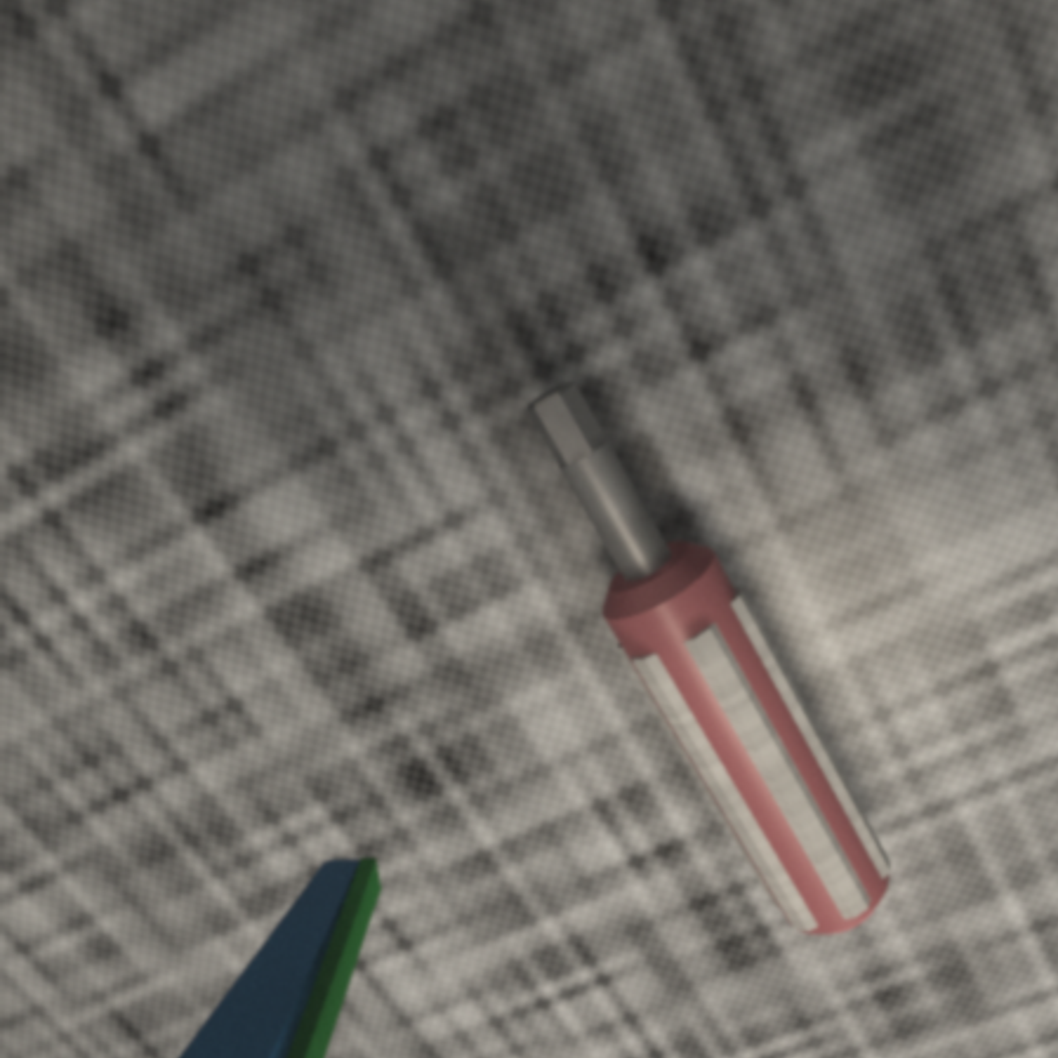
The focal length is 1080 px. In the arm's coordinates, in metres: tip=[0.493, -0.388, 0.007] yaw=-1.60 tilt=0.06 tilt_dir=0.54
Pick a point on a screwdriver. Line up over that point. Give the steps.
Screwdriver: pixel (722, 693)
Spot straight below the gripper: (738, 709)
Gap right in the picture ~ -0.003 m
Gap up in the picture ~ 0.002 m
Picture right, in the arm's axes = (cos(yaw), sin(yaw)) = (cos(-1.60), sin(-1.60)) = (-0.029, -1.000)
Picture up, in the arm's axes = (-sin(yaw), cos(yaw)) = (1.000, -0.029)
Move = gap right * picture right + gap up * picture up = -0.003 * (-0.029, -1.000) + 0.002 * (1.000, -0.029) = (0.002, 0.003) m
New position = tip + move = (0.493, -0.388) + (0.002, 0.003) = (0.495, -0.385) m
Length of the move = sqrt(0.002**2 + 0.003**2) = 0.004 m
Lined up before moving (within 0.02 m)? 0.004 < 0.02, so yes
